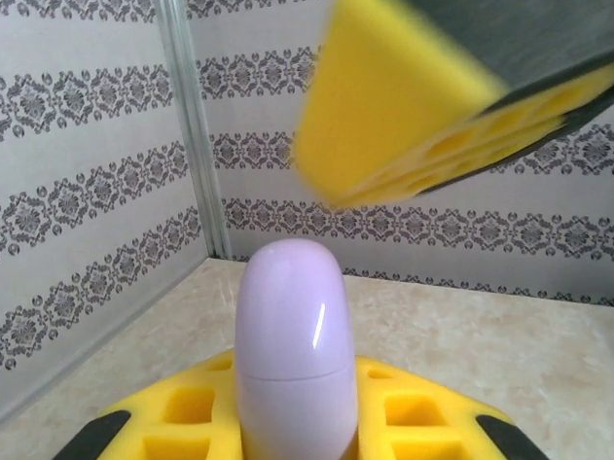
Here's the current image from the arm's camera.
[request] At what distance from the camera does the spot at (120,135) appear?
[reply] Approximately 0.603 meters.
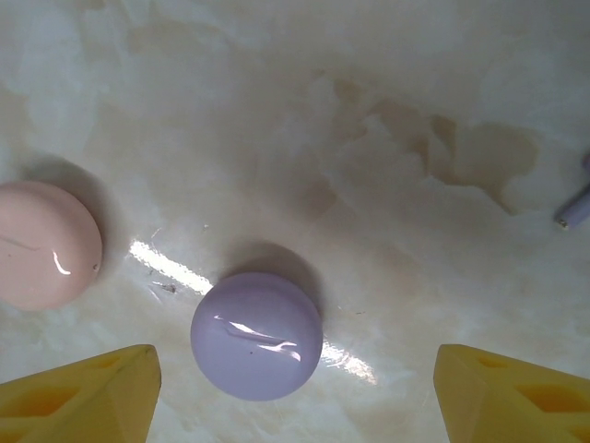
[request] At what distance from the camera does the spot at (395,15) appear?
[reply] Approximately 0.120 meters.
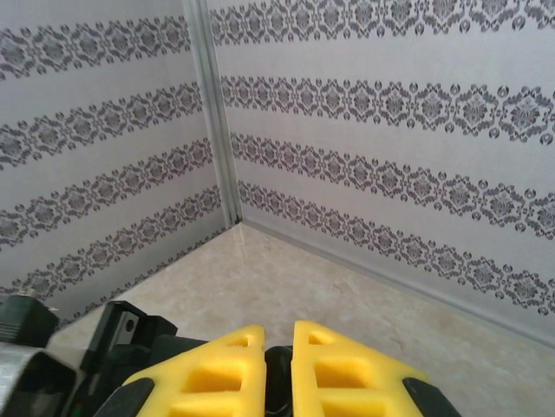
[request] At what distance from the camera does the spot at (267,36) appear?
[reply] Approximately 0.668 meters.
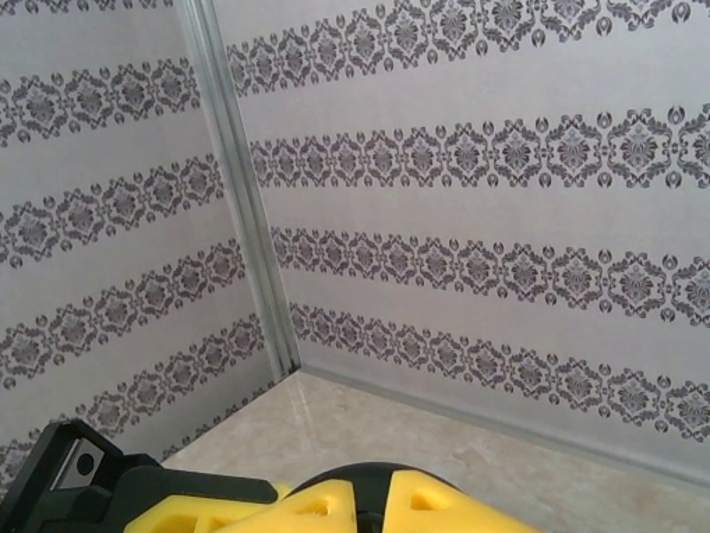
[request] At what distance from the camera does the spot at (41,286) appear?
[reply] Approximately 0.683 meters.
